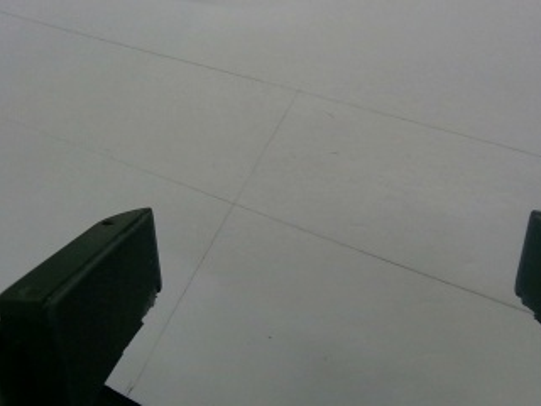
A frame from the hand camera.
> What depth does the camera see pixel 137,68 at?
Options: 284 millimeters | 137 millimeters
284 millimeters
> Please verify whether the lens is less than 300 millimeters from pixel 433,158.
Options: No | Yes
Yes
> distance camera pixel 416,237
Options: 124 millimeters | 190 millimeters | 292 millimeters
190 millimeters
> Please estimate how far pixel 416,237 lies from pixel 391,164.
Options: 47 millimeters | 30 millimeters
47 millimeters
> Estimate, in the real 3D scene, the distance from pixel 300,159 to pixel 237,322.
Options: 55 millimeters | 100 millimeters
100 millimeters
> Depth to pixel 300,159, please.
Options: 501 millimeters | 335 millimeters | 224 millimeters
224 millimeters
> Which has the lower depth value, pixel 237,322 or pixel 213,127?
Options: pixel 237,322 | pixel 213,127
pixel 237,322
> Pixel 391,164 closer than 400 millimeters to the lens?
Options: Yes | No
Yes
